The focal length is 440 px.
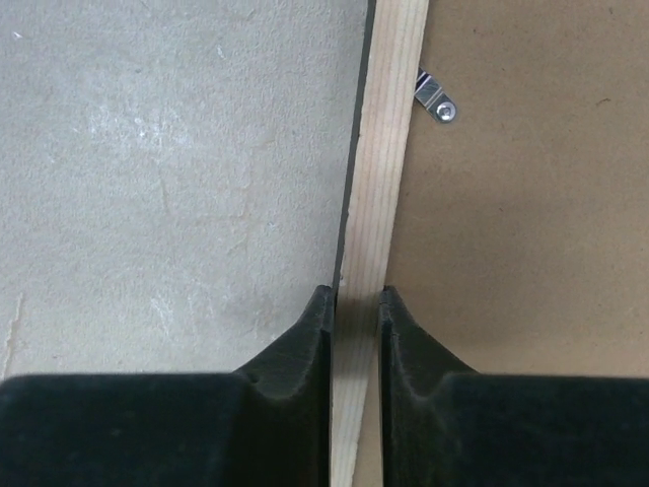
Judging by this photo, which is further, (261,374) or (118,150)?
(118,150)

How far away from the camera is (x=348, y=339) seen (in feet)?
0.483

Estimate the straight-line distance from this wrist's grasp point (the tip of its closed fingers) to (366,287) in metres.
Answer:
0.007

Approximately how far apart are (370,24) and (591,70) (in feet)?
0.251

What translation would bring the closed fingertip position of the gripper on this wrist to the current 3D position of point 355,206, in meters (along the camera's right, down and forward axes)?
(-0.002, -0.029, -0.013)

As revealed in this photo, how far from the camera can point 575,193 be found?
0.500ft

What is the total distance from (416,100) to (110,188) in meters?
0.103

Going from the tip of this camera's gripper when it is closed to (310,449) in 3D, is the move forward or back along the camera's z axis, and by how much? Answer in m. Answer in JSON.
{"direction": "back", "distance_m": 0.083}

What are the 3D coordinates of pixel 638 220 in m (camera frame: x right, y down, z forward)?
(0.119, -0.009, 0.156)

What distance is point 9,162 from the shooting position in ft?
0.480

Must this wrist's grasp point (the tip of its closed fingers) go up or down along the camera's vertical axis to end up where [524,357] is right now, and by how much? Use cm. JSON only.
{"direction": "down", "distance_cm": 2.8}

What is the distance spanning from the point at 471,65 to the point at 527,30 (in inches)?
0.84

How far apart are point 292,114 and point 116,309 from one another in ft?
0.303

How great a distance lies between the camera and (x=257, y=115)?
0.471ft

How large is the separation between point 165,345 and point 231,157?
2.89 inches

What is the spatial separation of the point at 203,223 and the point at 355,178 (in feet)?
0.182

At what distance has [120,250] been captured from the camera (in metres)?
0.155

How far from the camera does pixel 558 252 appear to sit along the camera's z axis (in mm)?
158

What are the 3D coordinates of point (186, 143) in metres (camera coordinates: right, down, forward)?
(-0.044, -0.032, 0.146)

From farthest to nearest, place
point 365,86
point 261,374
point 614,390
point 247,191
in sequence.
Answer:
point 247,191 > point 365,86 > point 261,374 > point 614,390

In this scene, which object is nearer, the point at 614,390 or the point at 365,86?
the point at 614,390

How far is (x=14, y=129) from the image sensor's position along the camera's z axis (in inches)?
5.65

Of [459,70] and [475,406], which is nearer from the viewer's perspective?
[475,406]

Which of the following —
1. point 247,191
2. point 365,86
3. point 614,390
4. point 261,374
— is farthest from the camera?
point 247,191

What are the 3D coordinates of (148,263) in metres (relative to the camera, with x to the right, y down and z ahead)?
(-0.060, 0.007, 0.157)

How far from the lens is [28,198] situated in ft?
0.491

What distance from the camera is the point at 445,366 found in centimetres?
7.9
